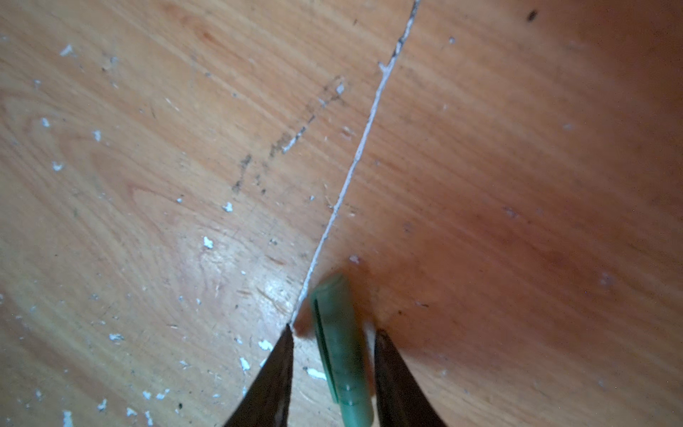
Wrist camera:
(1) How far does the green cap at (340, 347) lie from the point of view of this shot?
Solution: Approx. 0.091 metres
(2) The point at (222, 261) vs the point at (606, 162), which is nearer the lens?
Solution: The point at (606, 162)
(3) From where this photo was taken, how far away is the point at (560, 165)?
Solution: Approx. 0.077 metres
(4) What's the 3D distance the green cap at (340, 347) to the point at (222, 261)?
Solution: Approx. 0.059 metres
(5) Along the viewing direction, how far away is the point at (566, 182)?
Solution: Approx. 0.077 metres
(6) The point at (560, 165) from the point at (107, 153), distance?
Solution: Approx. 0.174 metres
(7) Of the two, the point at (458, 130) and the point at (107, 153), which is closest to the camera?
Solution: The point at (458, 130)
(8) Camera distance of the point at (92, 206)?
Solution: Approx. 0.110 metres
